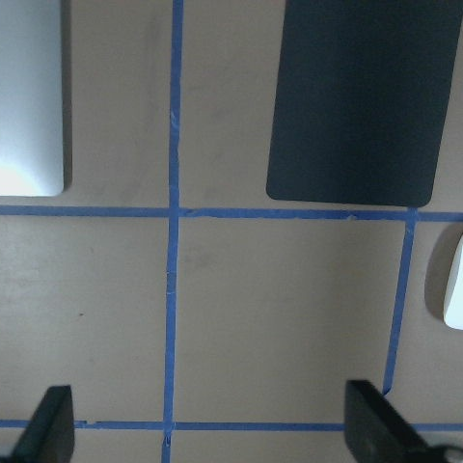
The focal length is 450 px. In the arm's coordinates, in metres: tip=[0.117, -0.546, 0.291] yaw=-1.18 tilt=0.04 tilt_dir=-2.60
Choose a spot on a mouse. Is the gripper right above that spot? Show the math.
Mouse: at (461, 311)
Where the gripper would land: (183, 245)
Error right in the picture ≈ 0.287 m
Error up in the picture ≈ -0.075 m
Picture right, in the arm's axes = (cos(yaw), sin(yaw)) = (cos(-1.18), sin(-1.18)) = (0.381, -0.925)
Picture up, in the arm's axes = (-sin(yaw), cos(yaw)) = (0.925, 0.381)
Move = error right * picture right + error up * picture up = 0.287 * (0.381, -0.925) + (-0.075) * (0.925, 0.381) = (0.040, -0.294) m
Target = tip + move = (0.117, -0.546) + (0.040, -0.294) = (0.157, -0.840) m
Distance to move = sqrt(0.040^2 + (-0.294)^2) = 0.297 m
Lined up (within 0.02 m)? 0.297 >= 0.02, so no
